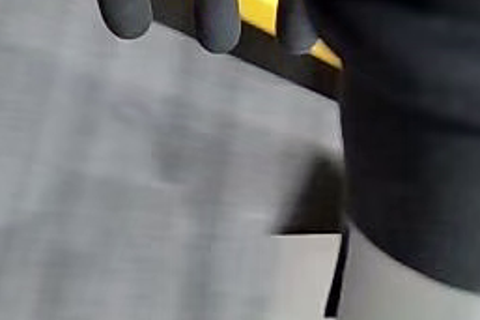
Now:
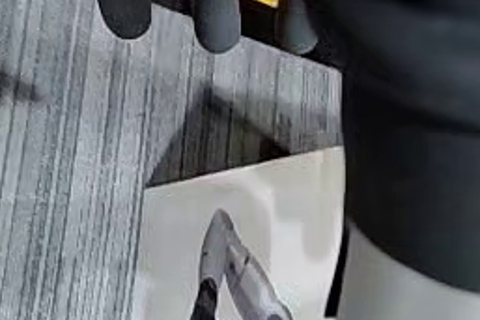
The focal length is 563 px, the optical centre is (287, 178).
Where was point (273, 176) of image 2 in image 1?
hidden
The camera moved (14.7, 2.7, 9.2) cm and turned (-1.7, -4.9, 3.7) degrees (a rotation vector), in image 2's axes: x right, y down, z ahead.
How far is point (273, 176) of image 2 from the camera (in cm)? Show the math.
Match in image 1: hidden, so can't triangulate
Depth by eye ≈ 43.6 cm
